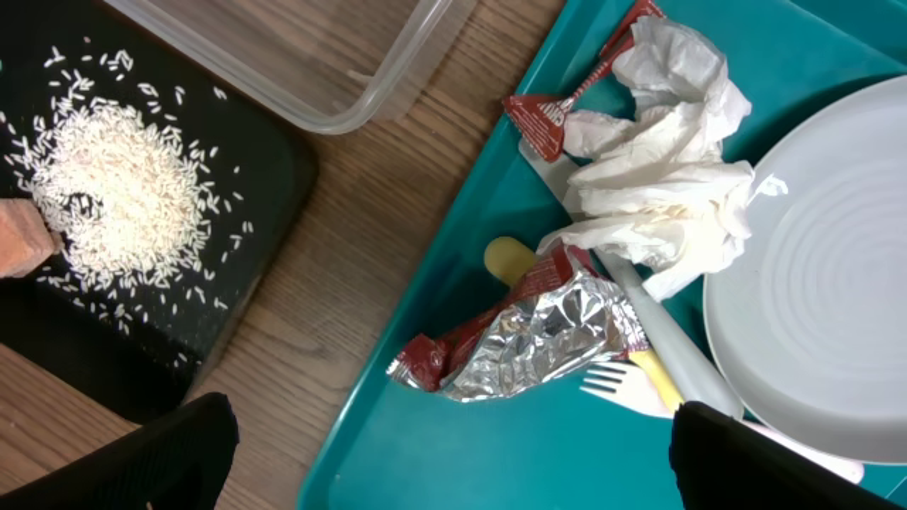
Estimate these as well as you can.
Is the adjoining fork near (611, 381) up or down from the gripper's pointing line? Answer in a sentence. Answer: Shift down.
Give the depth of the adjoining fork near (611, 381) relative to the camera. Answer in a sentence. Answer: It's roughly 24.9 cm from the lens.
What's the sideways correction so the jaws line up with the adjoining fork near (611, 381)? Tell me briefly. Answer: 8.5 cm to the right, roughly.
